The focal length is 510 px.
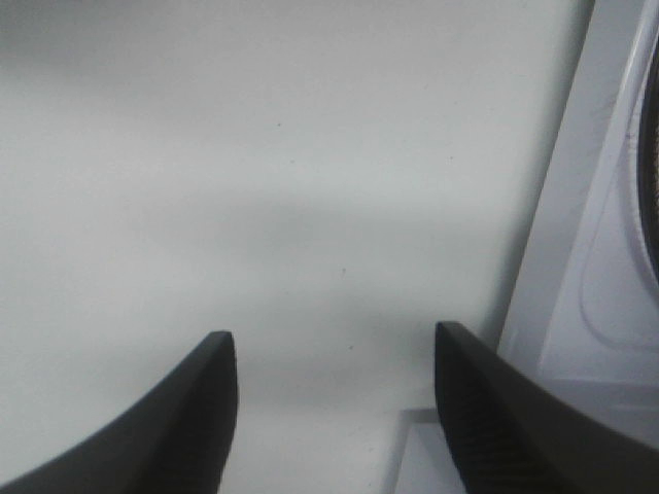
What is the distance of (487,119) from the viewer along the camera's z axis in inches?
8.99

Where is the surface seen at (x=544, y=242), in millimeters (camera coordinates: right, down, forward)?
(93, 6, 224)

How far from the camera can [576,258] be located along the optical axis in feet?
0.679

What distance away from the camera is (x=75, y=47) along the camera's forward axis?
0.192 meters

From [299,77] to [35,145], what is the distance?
4.12 inches

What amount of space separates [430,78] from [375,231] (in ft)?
0.229

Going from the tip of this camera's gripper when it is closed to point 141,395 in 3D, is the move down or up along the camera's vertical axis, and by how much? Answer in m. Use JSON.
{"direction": "down", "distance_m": 0.044}

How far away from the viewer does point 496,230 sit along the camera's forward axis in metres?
0.243

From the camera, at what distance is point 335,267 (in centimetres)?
23.3

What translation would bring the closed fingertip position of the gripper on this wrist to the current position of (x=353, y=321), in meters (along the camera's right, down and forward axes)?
(0.011, 0.013, 0.122)

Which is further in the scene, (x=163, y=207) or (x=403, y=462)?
(x=403, y=462)

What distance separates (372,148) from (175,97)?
0.272ft

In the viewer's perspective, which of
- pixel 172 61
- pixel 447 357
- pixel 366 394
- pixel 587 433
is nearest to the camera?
pixel 587 433

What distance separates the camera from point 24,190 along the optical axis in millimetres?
202

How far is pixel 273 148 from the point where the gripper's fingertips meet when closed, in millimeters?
117

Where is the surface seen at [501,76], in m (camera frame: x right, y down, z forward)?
(0.075, -0.066, 0.224)

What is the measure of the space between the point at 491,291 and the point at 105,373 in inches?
7.15

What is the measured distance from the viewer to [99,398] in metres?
0.230

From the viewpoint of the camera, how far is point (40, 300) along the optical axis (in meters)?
0.214

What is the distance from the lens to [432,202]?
234 mm

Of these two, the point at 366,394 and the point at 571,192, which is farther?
the point at 366,394

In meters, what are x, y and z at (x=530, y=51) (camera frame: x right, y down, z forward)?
(0.087, -0.076, 0.224)

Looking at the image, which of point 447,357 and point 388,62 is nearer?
point 447,357

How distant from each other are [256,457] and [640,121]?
22.3 cm

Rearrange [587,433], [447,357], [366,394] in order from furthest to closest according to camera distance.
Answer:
[366,394] > [447,357] > [587,433]

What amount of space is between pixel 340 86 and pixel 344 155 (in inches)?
1.12

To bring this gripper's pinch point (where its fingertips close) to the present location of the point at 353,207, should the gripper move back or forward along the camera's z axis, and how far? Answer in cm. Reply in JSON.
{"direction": "forward", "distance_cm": 10.7}
